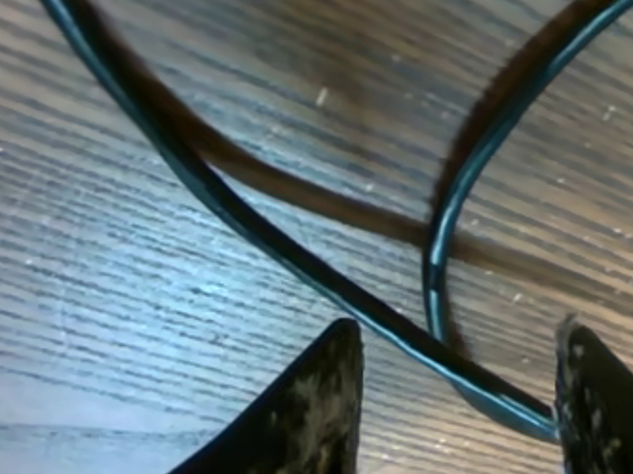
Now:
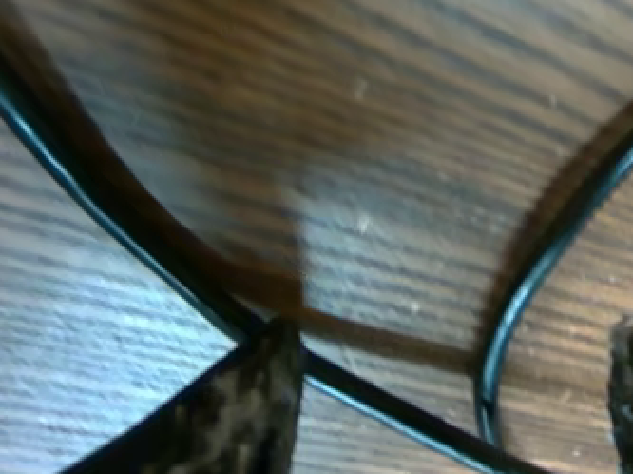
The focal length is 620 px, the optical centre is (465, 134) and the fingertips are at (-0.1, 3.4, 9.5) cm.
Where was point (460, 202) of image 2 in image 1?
[412, 86]
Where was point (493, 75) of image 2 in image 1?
out of view
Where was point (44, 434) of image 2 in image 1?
[29, 275]
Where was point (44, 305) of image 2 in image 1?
[35, 147]
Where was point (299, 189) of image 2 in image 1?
[259, 55]
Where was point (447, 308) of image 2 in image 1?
[398, 191]
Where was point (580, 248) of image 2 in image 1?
[528, 144]
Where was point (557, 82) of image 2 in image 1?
out of view
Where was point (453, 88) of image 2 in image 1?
out of view
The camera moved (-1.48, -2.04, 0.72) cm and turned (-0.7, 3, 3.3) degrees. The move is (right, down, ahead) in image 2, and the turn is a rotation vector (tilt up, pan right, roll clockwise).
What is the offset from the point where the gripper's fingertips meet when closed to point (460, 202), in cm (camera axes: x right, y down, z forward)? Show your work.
Same point in image 1: (412, 86)
Lens distortion: small
Without the rotation = (412, 86) rotated by (0.7, -3, -3.3) degrees = (376, 82)
Parallax in y = 82 - 202 = -120 px
Pixels from centre = 82 - 134 = -52 px
Depth = (focal length · move down - pixels from centre · move ahead) / parallax = (620 · (-2.04) - (-52) · 0.72) / (-120) = (-1264.8 - (-37.44)) / (-120) = -1227.36 / (-120) = 10.2 cm
Right of the camera = (x - centre x) · depth / focal length = (460 - 465) · 10.2 / 620 = -0.1 cm
Down from the camera = (y - centre y) · depth / focal length = (202 - 134) · 10.2 / 620 = 1.1 cm
Offset = (right, down, depth) - fingertips = (-0.1, 1.1, 10.2) - (-0.1, 3.4, 9.5) = (0.0, -2.3, 0.7) cm
Between the fingers? no
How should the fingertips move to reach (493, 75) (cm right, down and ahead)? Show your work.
Same point in image 1: out of view, so can't triangulate
Depth by eye ≈ 9.4 cm
Right of the camera = (x - centre x) · depth / focal length = (493 - 465) · 9.4 / 620 = 0.4 cm
Down from the camera = (y - centre y) · depth / focal length = (75 - 134) · 9.4 / 620 = -0.9 cm
Offset = (right, down, depth) - fingertips = (0.4, -0.9, 9.4) - (-0.1, 3.4, 9.5) = (0.5, -4.3, -0.1) cm
Between the fingers? no
